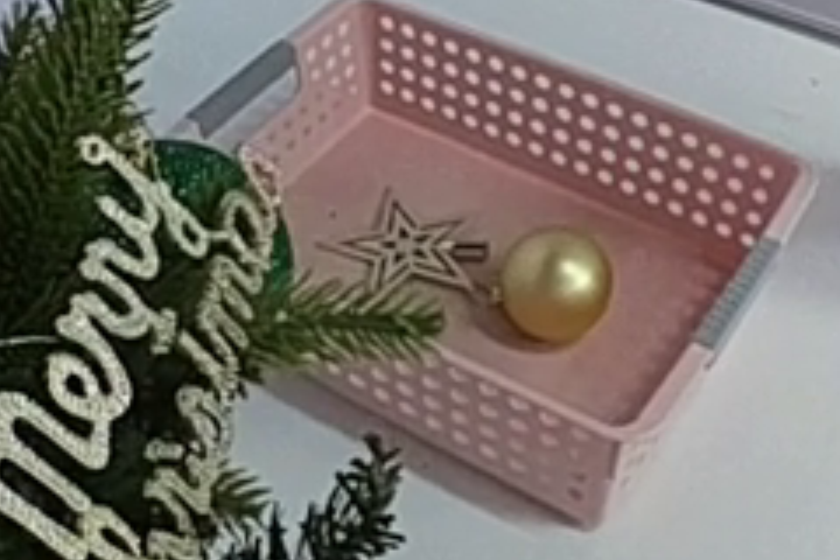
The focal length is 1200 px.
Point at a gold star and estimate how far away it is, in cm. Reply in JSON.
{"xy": [407, 246], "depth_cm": 65.6}
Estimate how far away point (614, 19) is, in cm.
81.6
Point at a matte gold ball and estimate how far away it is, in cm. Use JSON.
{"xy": [554, 285], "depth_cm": 58.5}
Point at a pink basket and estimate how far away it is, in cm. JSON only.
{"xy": [383, 99], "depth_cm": 72.7}
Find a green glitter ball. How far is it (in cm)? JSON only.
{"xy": [204, 176], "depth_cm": 23.2}
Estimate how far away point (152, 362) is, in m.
0.212
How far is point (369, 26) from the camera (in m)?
0.700
